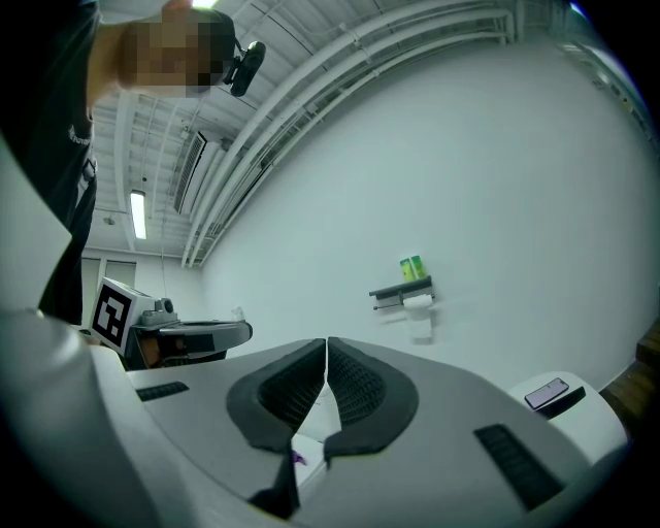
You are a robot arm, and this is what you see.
Q1. What's the camera's distance to the point at (322, 128)? Report lengths in meters. Round it.
A1. roughly 1.16 metres

Q2. Depth reading at the point at (198, 275)? Report lengths in meters. Round it.
A2. roughly 3.17 metres

Q3. depth from camera for the point at (249, 281)
Report lengths in meters. Round it.
A3. roughly 1.65 metres

Q4. Tell me the distance from the viewpoint to the point at (341, 289). Report lengths in meters. Round it.
A4. roughly 0.93 metres

Q5. I'd like the distance from the camera to the point at (385, 219). Report lengths in meters. Round it.
A5. roughly 0.80 metres

Q6. Order the point at (375, 299) and the point at (405, 301) by distance to the camera: which is closest?
A6. the point at (405, 301)

Q7. The point at (385, 219) is how far from the point at (341, 289)? Report lengths in meters. Round it.
A7. roughly 0.48 metres

